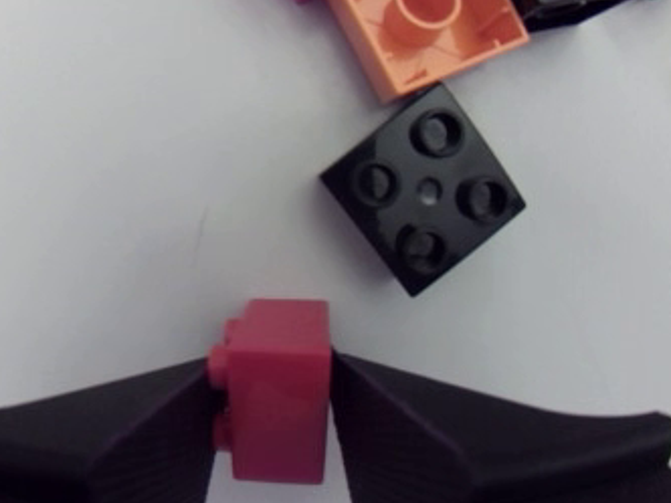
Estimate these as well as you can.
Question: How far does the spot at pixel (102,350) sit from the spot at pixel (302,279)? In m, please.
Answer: 0.06 meters

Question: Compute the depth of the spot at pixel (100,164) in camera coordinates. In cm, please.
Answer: 10 centimeters

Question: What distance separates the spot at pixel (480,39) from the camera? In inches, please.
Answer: 4 inches

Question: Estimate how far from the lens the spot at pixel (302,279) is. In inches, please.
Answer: 4 inches

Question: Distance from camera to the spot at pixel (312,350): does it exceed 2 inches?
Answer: yes

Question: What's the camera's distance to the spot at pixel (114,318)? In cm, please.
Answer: 11 centimeters

